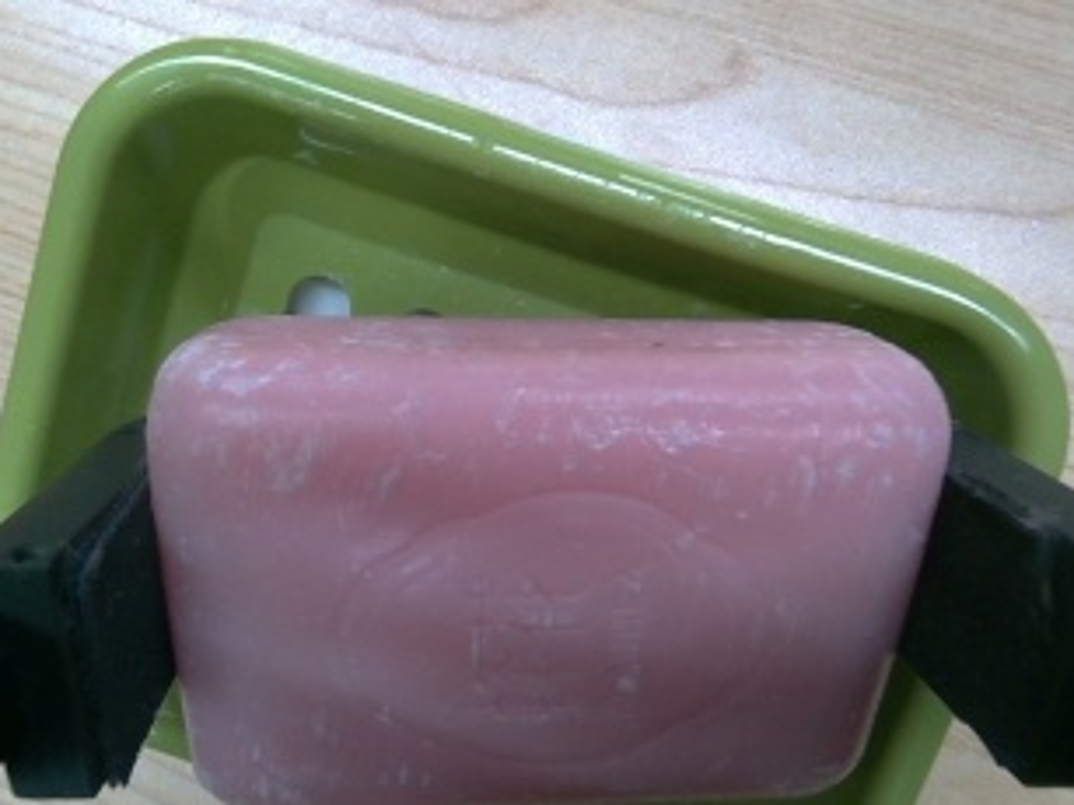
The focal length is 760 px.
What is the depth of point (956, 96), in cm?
11.9
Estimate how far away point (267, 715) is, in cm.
7.2
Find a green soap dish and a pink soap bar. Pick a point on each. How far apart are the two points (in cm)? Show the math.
Green soap dish: pixel (260, 169), depth ≈ 11.2 cm
Pink soap bar: pixel (543, 533), depth ≈ 6.6 cm
Offset across the image ≈ 6.0 cm
Depth offset = 11.2 - 6.6 = 4.6 cm
Distance = √(offset across the image² + depth offset²) = √(6.0² + 4.6²) = 7.6 cm
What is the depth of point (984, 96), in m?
0.118
